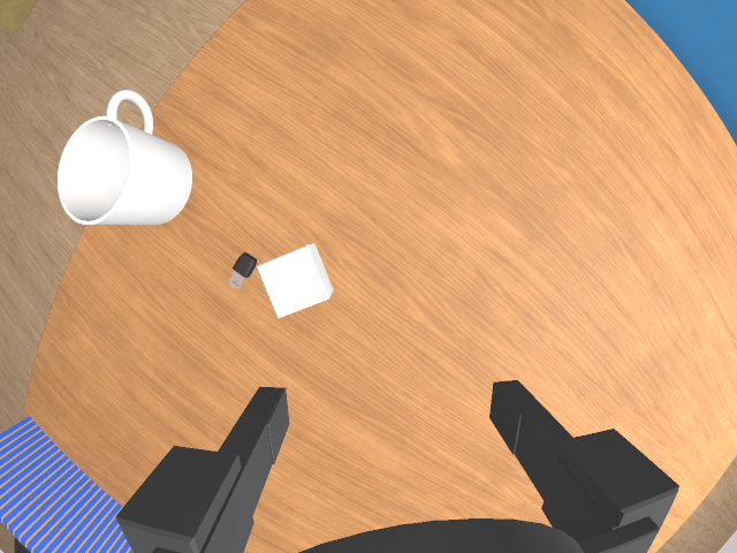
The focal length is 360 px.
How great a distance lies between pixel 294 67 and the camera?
0.312 m

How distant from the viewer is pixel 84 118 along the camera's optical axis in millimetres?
1116

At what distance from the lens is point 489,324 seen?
345mm

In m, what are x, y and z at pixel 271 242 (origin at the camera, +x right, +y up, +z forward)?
(-0.091, 0.032, 0.333)

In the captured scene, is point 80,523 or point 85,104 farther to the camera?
point 85,104

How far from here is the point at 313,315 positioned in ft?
1.121

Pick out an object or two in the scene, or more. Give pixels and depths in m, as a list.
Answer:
- cube (295, 280): 0.290 m
- mug (106, 171): 0.282 m
- plug (242, 270): 0.321 m

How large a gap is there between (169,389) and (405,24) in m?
0.463

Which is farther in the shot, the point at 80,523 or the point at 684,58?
the point at 80,523

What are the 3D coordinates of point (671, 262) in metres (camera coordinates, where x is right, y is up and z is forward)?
(0.376, 0.018, 0.341)

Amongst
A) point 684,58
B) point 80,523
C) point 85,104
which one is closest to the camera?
point 684,58

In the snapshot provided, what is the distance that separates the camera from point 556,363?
1.156 feet

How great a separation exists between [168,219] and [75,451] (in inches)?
15.12

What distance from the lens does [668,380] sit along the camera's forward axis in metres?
0.361

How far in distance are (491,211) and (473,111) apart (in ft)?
0.330

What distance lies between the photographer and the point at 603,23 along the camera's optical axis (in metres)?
0.304

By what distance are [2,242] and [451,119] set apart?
2.104 m

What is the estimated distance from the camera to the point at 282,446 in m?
0.359
